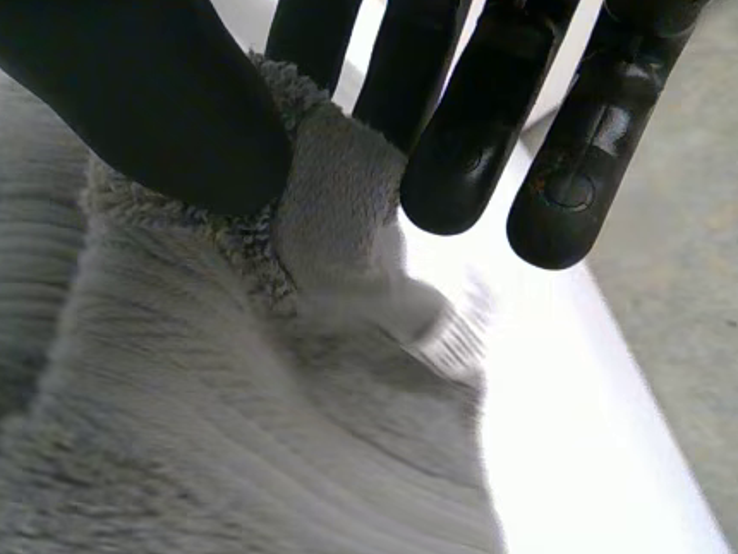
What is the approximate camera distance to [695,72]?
2.588ft

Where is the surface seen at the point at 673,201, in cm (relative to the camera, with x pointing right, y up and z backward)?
(33.6, 8.4, -75.3)

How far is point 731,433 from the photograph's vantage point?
0.641 metres

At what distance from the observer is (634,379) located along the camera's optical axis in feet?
2.204

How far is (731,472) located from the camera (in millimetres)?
630

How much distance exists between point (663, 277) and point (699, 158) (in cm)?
14.2

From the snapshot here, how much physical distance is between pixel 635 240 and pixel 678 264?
5.7 cm

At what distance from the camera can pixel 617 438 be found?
528mm

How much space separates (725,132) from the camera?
0.743 m

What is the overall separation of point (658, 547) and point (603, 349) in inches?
8.50

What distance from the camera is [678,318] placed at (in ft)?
2.316

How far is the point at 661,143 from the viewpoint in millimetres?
786

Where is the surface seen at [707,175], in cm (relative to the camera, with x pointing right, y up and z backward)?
(36.7, 11.0, -73.8)

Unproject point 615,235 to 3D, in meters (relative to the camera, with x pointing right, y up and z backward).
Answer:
(0.282, 0.048, -0.784)

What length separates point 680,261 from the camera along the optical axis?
0.725 m
